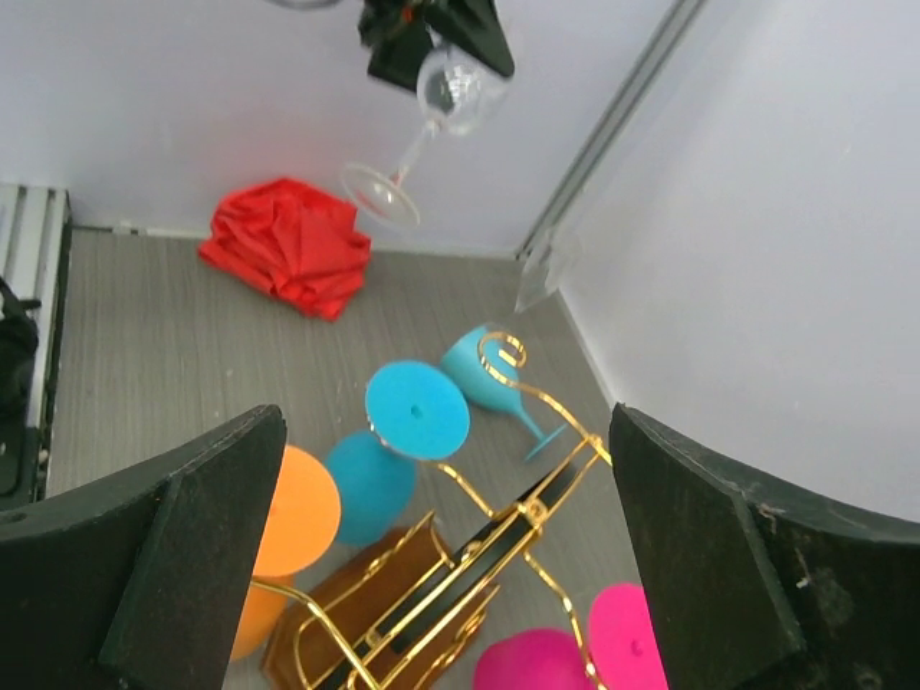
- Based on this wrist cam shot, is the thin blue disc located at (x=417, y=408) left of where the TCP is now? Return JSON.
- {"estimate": true}
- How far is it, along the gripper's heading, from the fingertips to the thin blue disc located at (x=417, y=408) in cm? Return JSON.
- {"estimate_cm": 13.6}
